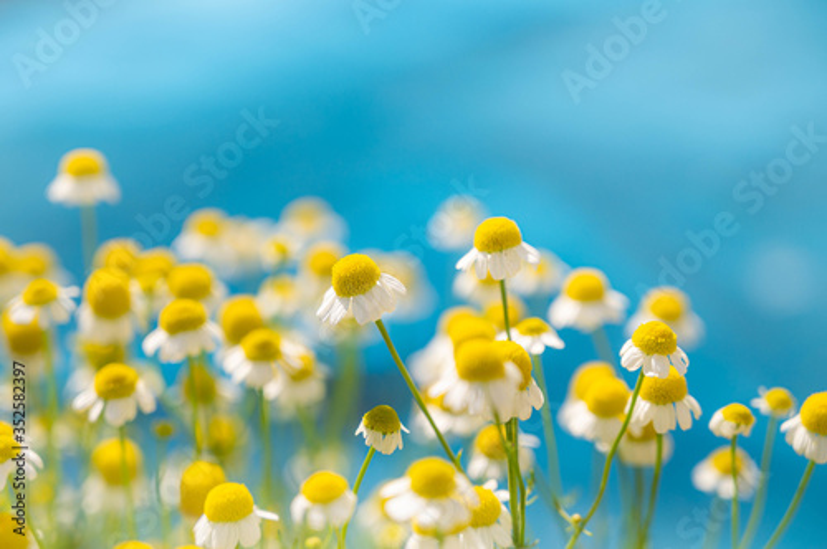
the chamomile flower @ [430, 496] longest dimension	1.9 cm
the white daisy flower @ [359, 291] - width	1.9 cm
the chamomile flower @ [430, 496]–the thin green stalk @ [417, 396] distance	2.0 cm
